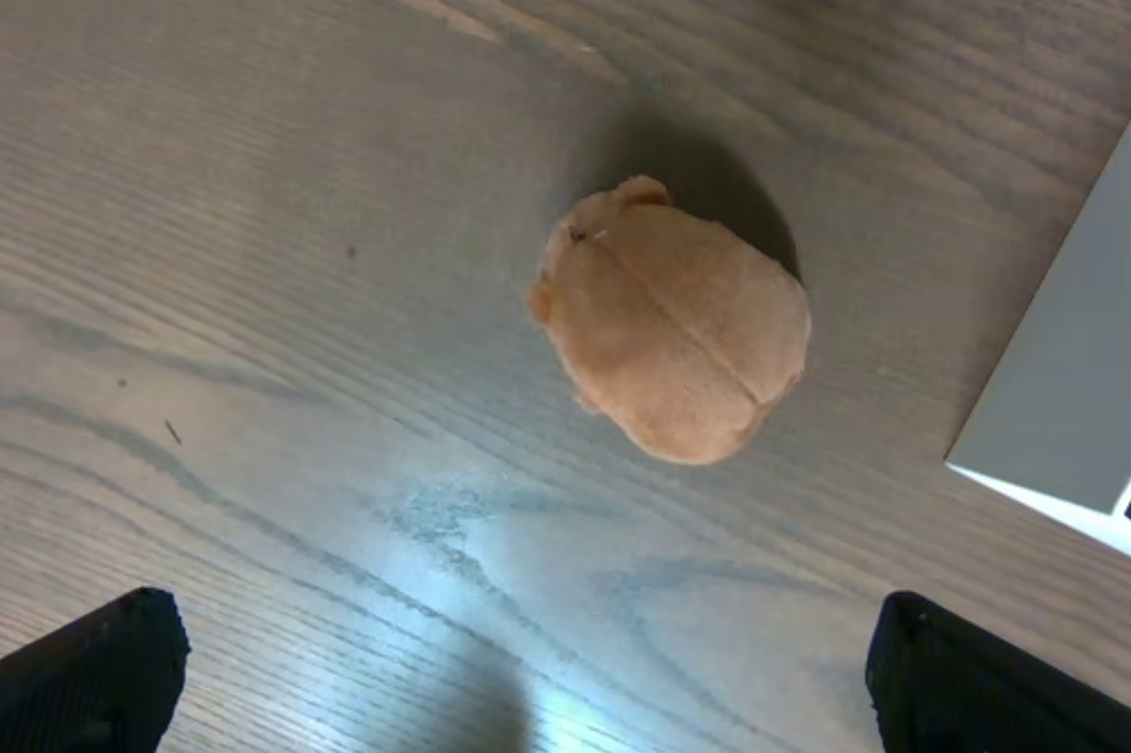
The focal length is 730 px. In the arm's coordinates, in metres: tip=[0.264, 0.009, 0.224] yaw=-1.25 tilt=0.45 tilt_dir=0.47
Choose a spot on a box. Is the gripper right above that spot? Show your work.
Box: at (1118, 331)
Going straight down, the gripper lands at: (550, 442)
Gap right in the picture ≈ 0.196 m
Gap up in the picture ≈ 0.048 m
Picture right, in the arm's axes = (cos(yaw), sin(yaw)) = (cos(-1.25), sin(-1.25)) = (0.315, -0.949)
Picture up, in the arm's axes = (-sin(yaw), cos(yaw)) = (0.949, 0.315)
Move = gap right × picture right + gap up × picture up = 0.196 × (0.315, -0.949) + 0.048 × (0.949, 0.315) = (0.107, -0.171) m
Target = tip + move = (0.264, 0.009) + (0.107, -0.171) = (0.371, -0.162) m
Distance to move = √(0.107² + (-0.171)²) = 0.202 m
Lined up (within 0.02 m)? 0.202 ≥ 0.02, so no
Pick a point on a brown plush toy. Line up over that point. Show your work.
Brown plush toy: at (667, 307)
Going straight down, the gripper lands at: (550, 442)
Gap right in the picture ≈ 0.041 m
Gap up in the picture ≈ 0.055 m
Picture right, in the arm's axes = (cos(yaw), sin(yaw)) = (cos(-1.25), sin(-1.25)) = (0.315, -0.949)
Picture up, in the arm's axes = (-sin(yaw), cos(yaw)) = (0.949, 0.315)
Move = gap right × picture right + gap up × picture up = 0.041 × (0.315, -0.949) + 0.055 × (0.949, 0.315) = (0.065, -0.022) m
Target = tip + move = (0.264, 0.009) + (0.065, -0.022) = (0.329, -0.013) m
Distance to move = √(0.065² + (-0.022)²) = 0.069 m
Already lined up (within 0.02 m)? 0.069 ≥ 0.02, so no
